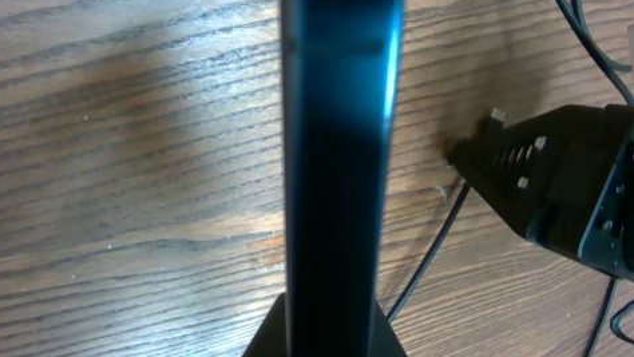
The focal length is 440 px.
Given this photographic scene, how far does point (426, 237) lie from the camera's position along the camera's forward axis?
27.6 centimetres

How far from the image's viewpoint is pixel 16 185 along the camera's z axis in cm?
17.7

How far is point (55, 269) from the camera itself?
0.620 ft

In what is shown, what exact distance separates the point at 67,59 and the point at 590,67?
0.33 metres

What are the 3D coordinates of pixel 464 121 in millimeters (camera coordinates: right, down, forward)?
(92, -36, 272)

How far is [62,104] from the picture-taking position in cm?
17.8

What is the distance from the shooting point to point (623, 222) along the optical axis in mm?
188

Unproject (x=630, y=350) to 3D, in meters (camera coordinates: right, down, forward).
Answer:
(0.285, 0.156, 0.403)

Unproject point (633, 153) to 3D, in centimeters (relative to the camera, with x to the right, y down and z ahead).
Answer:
(13.3, -1.1, 18.3)

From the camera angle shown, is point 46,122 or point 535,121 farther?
point 535,121

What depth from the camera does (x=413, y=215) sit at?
0.27 metres

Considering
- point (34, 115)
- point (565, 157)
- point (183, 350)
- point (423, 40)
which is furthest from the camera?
point (423, 40)

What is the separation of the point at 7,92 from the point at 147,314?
0.380ft

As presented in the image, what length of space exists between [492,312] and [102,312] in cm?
25.4

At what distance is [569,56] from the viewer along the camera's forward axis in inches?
11.87

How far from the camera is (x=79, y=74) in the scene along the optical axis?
17.9cm

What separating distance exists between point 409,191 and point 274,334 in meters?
0.20

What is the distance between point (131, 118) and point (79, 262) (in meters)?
0.07

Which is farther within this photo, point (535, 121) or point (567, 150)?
point (535, 121)

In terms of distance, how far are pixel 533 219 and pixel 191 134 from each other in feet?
0.53

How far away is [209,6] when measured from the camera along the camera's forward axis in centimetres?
19.6

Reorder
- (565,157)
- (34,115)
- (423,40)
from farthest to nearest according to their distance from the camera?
(423,40)
(565,157)
(34,115)
